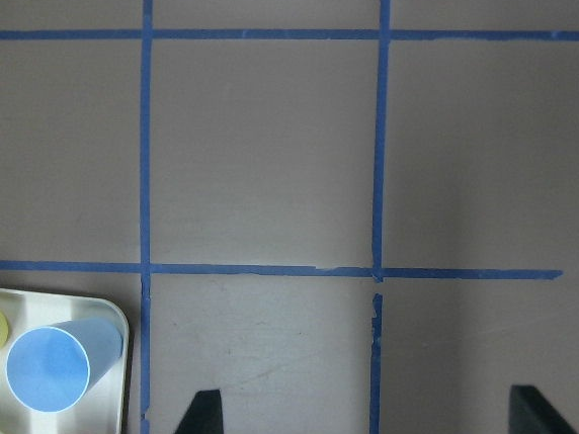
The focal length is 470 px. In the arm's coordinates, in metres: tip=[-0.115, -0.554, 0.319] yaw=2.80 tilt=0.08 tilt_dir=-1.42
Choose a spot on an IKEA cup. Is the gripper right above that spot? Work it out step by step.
IKEA cup: at (57, 361)
Spot straight below the gripper: (351, 274)
Gap right in the image ~ -0.289 m
Gap up in the image ~ -0.080 m
Image right, in the arm's axes = (cos(yaw), sin(yaw)) = (cos(2.80), sin(2.80)) = (-0.942, 0.335)
Image up, in the arm's axes = (-sin(yaw), cos(yaw)) = (-0.335, -0.942)
Move = gap right * image right + gap up * image up = -0.289 * (-0.942, 0.335) + (-0.080) * (-0.335, -0.942) = (0.299, -0.021) m
Goal = tip + move = (-0.115, -0.554) + (0.299, -0.021) = (0.184, -0.575) m
Distance to move = sqrt(0.299**2 + (-0.021)**2) = 0.300 m
Lined up (within 0.02 m)? 0.300 >= 0.02, so no
